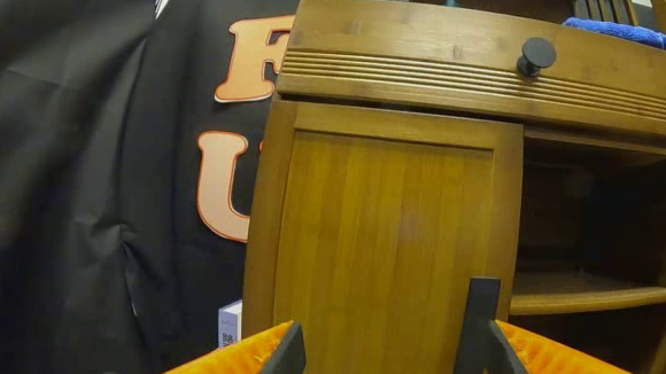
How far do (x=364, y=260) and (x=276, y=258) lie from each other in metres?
0.09

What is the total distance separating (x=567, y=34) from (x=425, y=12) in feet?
0.62

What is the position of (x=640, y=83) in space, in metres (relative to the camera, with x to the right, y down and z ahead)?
(0.390, -0.143, 0.331)

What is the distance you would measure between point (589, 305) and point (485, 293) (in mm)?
149

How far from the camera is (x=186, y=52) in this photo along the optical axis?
1.14 metres

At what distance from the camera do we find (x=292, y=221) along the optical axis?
38.4cm

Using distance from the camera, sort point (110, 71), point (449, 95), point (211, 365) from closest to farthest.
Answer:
point (211, 365), point (449, 95), point (110, 71)

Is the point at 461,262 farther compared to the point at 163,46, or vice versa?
the point at 163,46

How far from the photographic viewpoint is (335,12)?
408 mm

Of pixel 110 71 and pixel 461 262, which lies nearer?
pixel 461 262

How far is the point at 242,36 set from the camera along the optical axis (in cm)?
110.3

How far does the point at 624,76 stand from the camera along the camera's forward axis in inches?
13.22

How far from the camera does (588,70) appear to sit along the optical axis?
1.133 ft

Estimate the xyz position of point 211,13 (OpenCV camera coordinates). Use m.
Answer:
(-0.467, -0.685, 1.142)

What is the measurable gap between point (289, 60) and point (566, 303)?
18.34 inches

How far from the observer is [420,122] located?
0.37 m

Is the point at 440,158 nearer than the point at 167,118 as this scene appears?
Yes

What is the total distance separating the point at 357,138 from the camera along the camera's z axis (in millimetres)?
380

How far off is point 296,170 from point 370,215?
9.3 cm

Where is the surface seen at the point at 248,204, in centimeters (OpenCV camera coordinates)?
(-25.3, 6.3, 107.8)

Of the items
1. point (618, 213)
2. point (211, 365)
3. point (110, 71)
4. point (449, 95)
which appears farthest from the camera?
point (110, 71)

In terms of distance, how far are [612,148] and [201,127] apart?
108.0 centimetres

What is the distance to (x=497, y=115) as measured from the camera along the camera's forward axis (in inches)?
14.31
